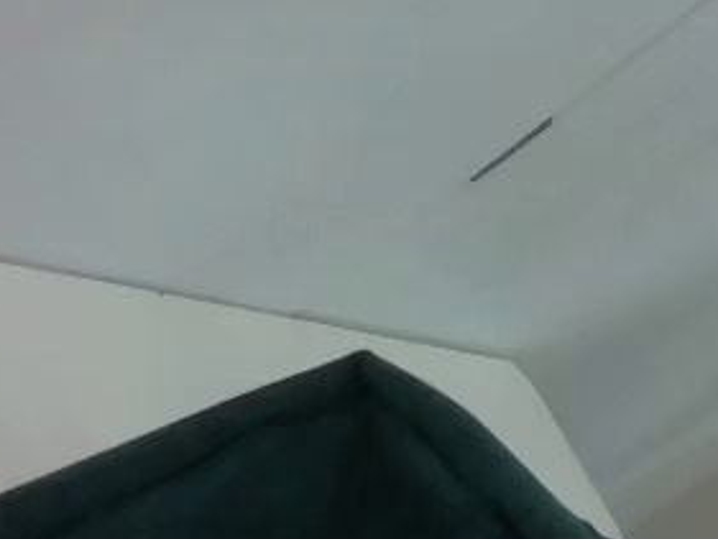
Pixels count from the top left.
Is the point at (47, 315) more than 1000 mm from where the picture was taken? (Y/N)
N.
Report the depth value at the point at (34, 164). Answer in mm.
About 486 mm.
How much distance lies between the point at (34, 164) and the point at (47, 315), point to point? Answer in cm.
About 6.9 cm.
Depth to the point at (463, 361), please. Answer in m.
About 0.844 m.
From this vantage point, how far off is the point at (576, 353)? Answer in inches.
About 38.4 in.
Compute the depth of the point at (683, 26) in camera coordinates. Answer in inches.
About 24.6 in.
